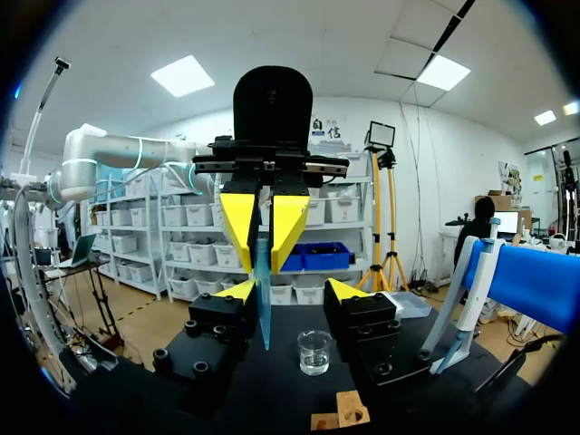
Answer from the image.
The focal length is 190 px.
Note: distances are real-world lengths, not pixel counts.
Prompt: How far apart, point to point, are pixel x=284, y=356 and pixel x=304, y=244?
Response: about 190.6 cm

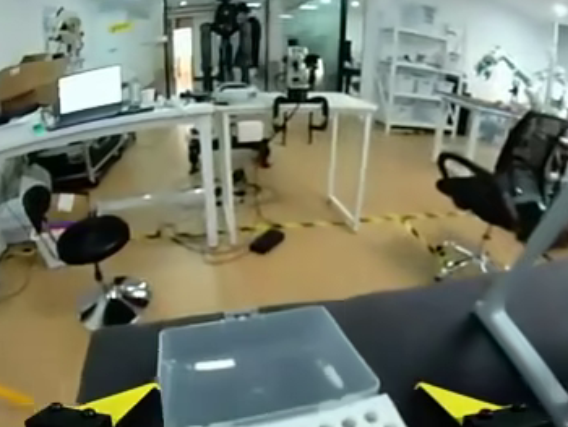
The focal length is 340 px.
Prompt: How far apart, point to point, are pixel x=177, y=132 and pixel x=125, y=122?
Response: about 282.4 cm

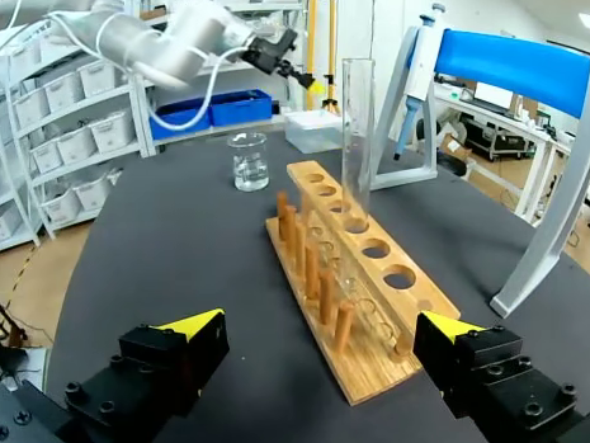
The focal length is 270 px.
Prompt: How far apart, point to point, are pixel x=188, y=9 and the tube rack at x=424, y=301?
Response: about 51.5 cm

